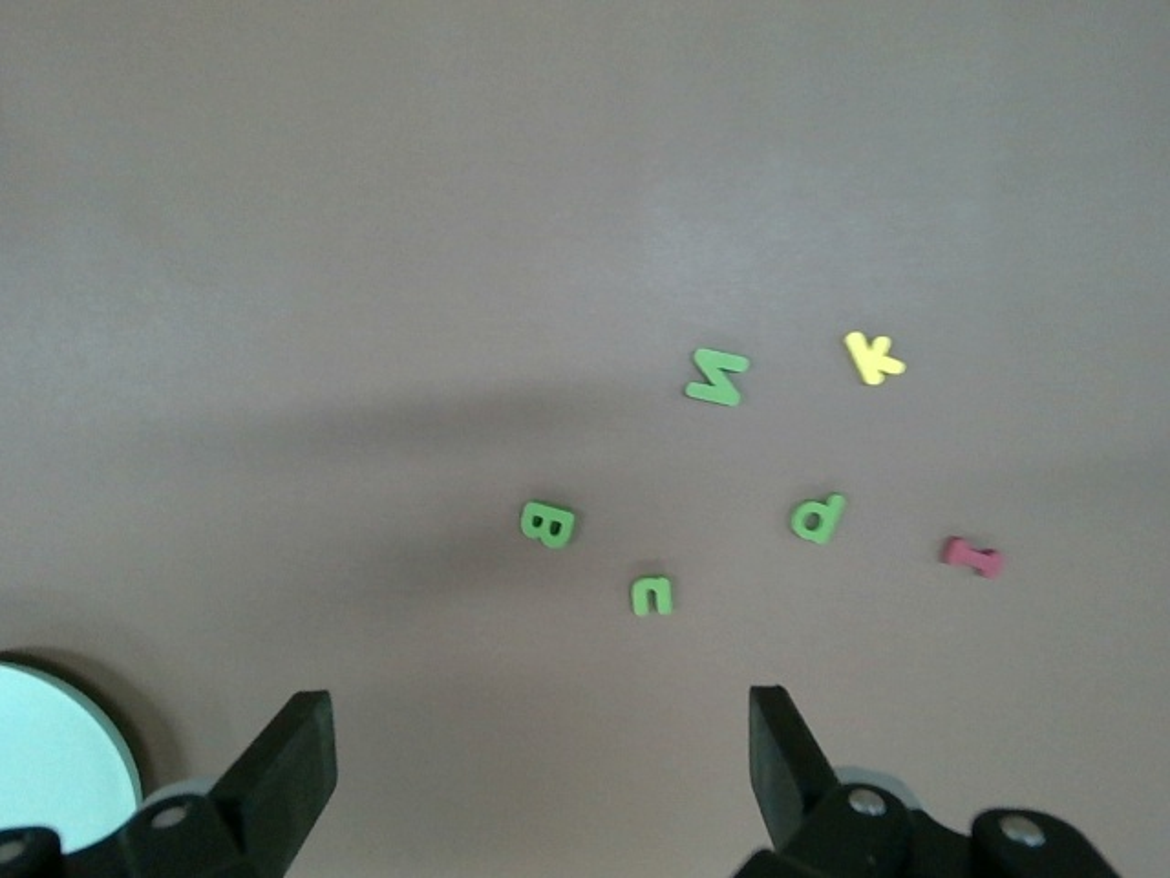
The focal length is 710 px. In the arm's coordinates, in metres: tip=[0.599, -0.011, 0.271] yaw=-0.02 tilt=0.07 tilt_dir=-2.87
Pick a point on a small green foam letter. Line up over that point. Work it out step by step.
Small green foam letter: at (545, 522)
Going straight down, the gripper lands at: (598, 478)
Gap right in the image ≈ -0.032 m
Gap up in the image ≈ -0.026 m
Image right, in the arm's axes = (cos(yaw), sin(yaw)) = (cos(-0.02), sin(-0.02)) = (1.000, -0.020)
Image up, in the arm's axes = (-sin(yaw), cos(yaw)) = (0.020, 1.000)
Move = gap right × image right + gap up × image up = -0.032 × (1.000, -0.020) + (-0.026) × (0.020, 1.000) = (-0.033, -0.025) m
New position = tip + move = (0.599, -0.011) + (-0.033, -0.025) = (0.566, -0.036) m
Length of the move = √((-0.033)² + (-0.025)²) = 0.041 m
Lined up already (within 0.02 m)? 0.041 ≥ 0.02, so no
